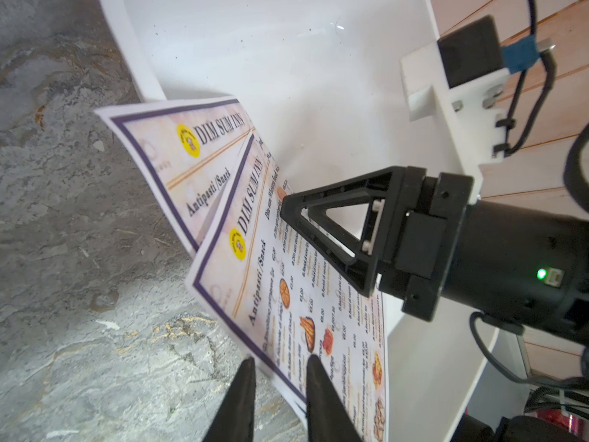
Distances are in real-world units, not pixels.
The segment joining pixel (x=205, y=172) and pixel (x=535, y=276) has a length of 0.148 meters.
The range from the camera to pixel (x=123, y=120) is 0.078 meters.
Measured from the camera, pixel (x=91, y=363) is 0.133 meters away.
